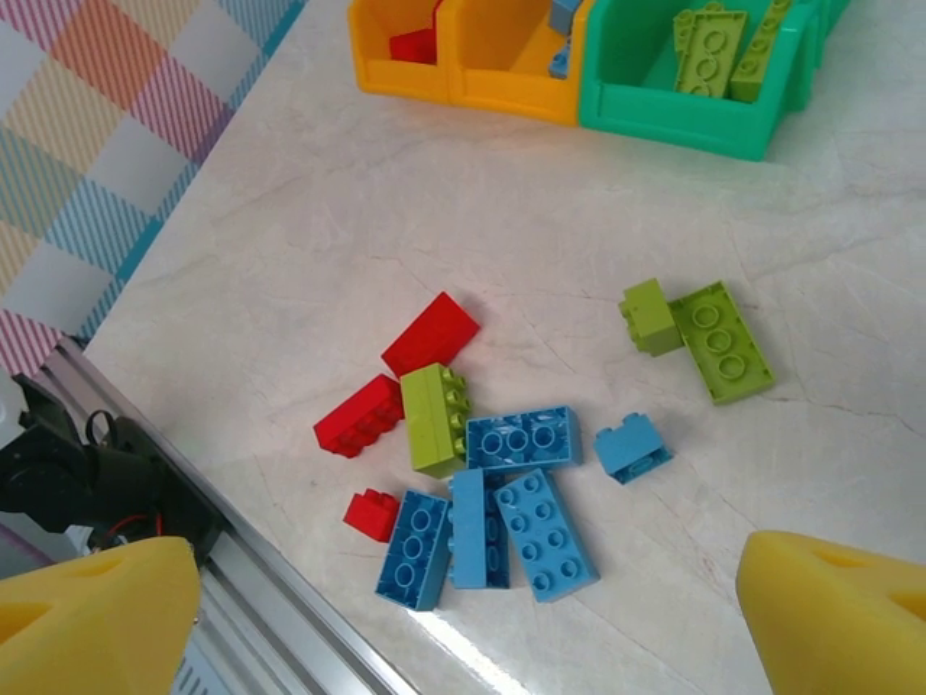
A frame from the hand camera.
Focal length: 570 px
Operator: Suppose a camera move to centre the light blue lego at pixel (631, 449) is too large. Which side of centre will the light blue lego at pixel (631, 449) end up on, right or left?
Robot: Left
Operator: Pushing it away from the image centre, which direction does the light blue lego at pixel (631, 449) go: right or left?
Robot: Right
